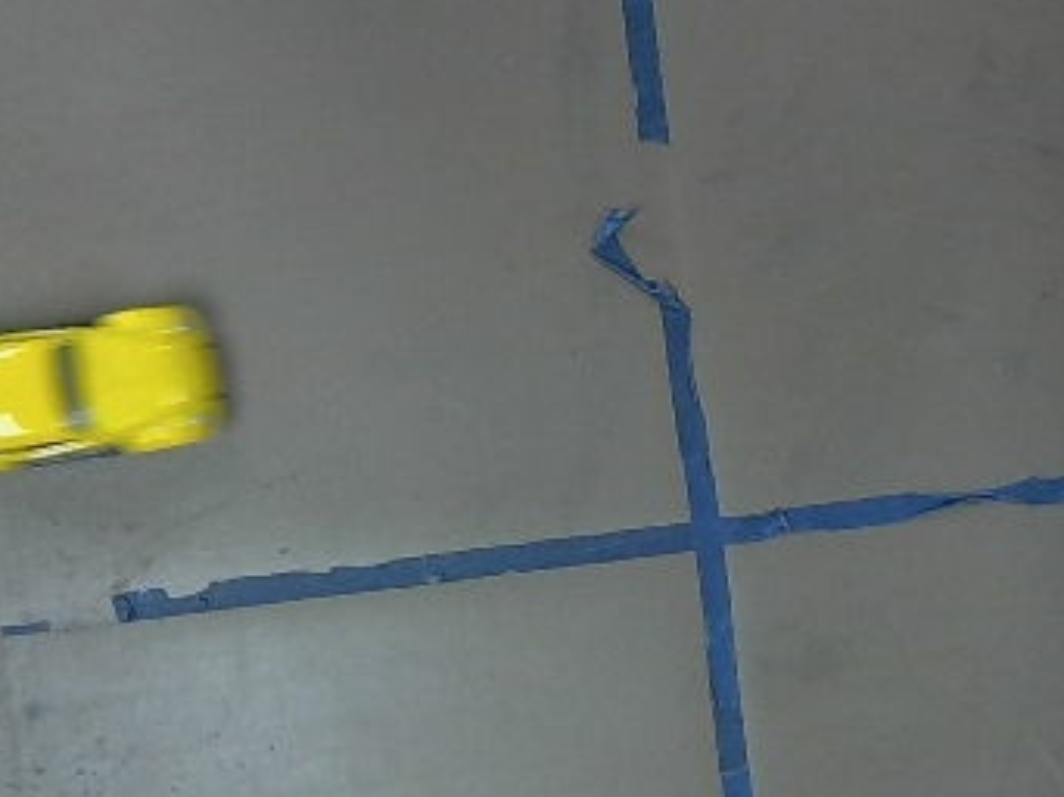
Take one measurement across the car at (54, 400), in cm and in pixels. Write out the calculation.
Real span ≈ 4.3 cm
Edge pixels: (45, 332), (62, 459)
Apparent span = sqrt((62 - 45)^2 + (459 - 332)^2) = 128 px
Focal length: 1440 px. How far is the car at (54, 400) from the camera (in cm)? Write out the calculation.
Depth = focal length * real span / apparent span = 1440 * 4.3 / 128 = 48.4 cm
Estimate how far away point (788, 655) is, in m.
0.504
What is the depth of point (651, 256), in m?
0.493
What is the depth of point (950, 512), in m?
0.498
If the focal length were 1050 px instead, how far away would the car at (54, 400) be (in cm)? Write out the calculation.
Depth = focal length * real span / apparent span = 1050 * 4.3 / 128 = 35.3 cm
